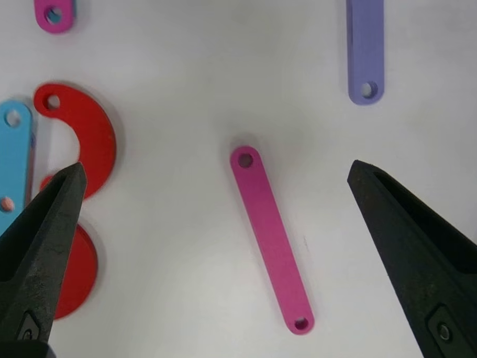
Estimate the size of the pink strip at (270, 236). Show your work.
Real size ≈ 12.8 cm
Edge pixels: (240, 146), (304, 334)
Apparent size = sqrt((304 - 240)^2 + (334 - 146)^2) = 199 px
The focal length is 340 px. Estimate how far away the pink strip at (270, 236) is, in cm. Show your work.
Depth = focal length * real size / apparent size = 340 * 12.8 / 199 = 21.9 cm
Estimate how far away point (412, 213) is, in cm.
9.2
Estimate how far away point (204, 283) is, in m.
0.218
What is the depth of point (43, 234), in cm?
8.6
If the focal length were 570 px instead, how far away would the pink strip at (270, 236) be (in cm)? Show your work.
Depth = focal length * real size / apparent size = 570 * 12.8 / 199 = 36.7 cm
